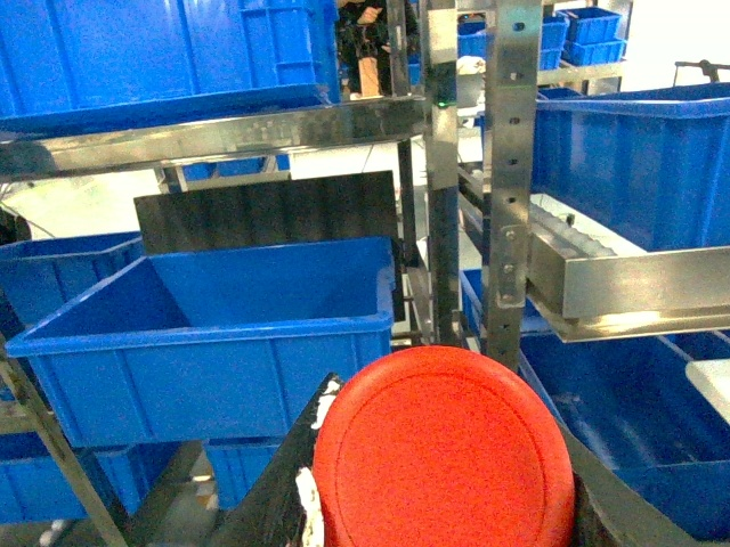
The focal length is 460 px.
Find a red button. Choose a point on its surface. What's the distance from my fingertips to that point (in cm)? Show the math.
Where the fingertips would meet: at (414, 391), depth: about 10.0 cm
Red button: at (441, 456), depth: about 6.9 cm
Ahead = object depth - fingertip depth = 6.9 - 10.0 = -3.1 cm
Right of the fingertips: about 0.1 cm
Down from the fingertips: about 0.3 cm
Distance = sqrt(ahead^2 + right^2 + down^2) = sqrt((-3.1)^2 + 0.1^2 + 0.3^2) = 3.1 cm
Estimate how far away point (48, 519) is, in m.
1.009
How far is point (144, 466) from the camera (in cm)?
101.4
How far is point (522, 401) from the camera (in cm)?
7.8
